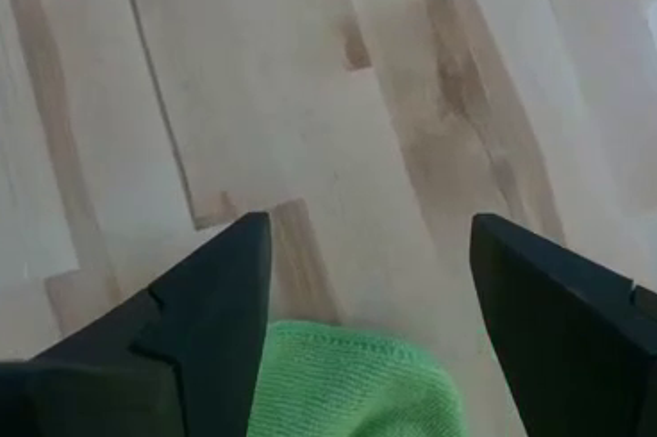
From fingertips to the darker green towel at <359, 391>, what's the distance?
The gap is 11.8 cm.
